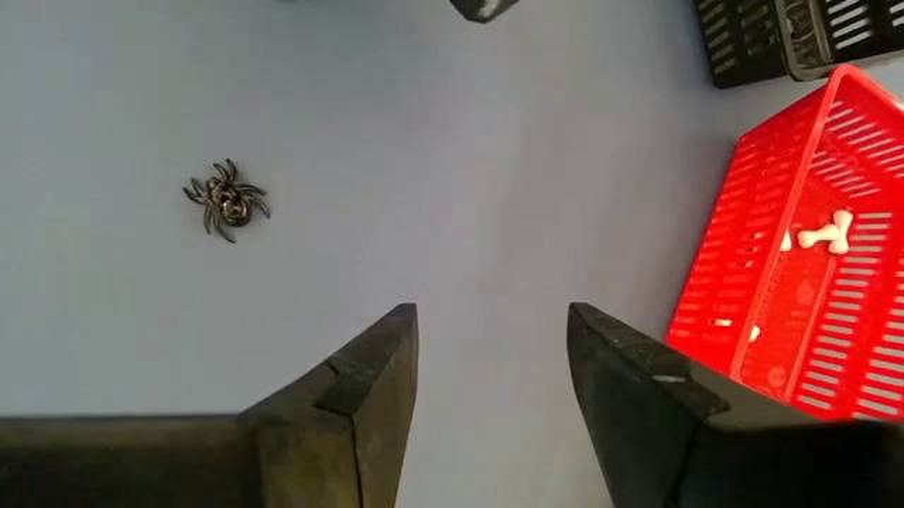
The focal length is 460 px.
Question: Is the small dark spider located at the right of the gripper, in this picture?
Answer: No

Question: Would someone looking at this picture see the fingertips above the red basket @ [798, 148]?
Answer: No.

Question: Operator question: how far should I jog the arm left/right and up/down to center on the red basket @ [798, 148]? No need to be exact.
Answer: Depth aside, aligning with the red basket needs a move of 14 cm right and 3 cm up.

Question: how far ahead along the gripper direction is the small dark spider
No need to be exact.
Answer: Ignoring sideways offset, the small dark spider is ahead of the fingertips along the tool axis by 9 cm.

